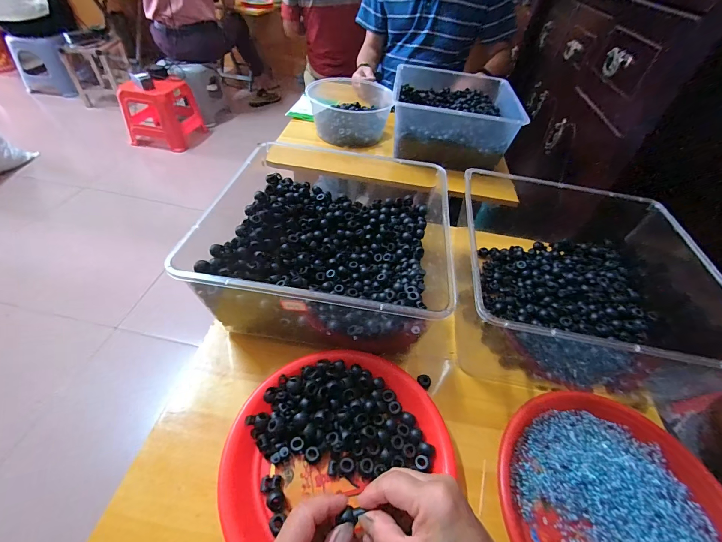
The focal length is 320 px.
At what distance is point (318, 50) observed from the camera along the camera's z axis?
1697 millimetres

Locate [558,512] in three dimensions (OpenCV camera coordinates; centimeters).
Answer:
(20.2, 24.6, 32.7)

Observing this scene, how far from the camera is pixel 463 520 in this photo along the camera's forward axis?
0.725ft

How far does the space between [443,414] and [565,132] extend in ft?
2.445

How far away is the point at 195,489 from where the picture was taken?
321mm

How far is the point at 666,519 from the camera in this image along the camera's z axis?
316mm

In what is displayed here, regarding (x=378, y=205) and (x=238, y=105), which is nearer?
(x=378, y=205)

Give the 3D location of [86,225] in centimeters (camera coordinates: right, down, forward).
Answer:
(-138.3, -22.8, 161.8)

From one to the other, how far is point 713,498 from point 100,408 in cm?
117.6

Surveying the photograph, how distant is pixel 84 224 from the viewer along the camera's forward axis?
63.55 inches

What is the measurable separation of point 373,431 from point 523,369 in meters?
0.229

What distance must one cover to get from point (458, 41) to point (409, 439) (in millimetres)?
1309

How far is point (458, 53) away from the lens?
1162 millimetres

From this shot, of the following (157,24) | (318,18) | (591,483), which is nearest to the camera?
(591,483)

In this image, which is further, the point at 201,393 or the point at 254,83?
the point at 254,83

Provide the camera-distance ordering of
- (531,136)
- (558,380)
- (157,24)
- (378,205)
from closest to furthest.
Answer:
1. (558,380)
2. (378,205)
3. (531,136)
4. (157,24)

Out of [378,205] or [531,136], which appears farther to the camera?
[531,136]

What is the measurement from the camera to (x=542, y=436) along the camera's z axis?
0.370 m

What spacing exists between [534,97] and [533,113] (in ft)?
0.289

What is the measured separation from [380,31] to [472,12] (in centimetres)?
31.8

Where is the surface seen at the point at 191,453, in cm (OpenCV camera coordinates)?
(-18.0, 19.4, 34.1)

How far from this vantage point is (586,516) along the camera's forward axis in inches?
12.78

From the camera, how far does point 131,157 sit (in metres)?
2.009
